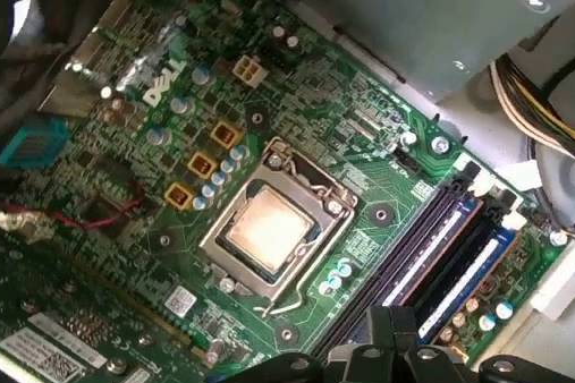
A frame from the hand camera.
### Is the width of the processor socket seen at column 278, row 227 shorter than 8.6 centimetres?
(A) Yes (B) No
A

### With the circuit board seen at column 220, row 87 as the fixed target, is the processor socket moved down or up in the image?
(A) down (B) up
B

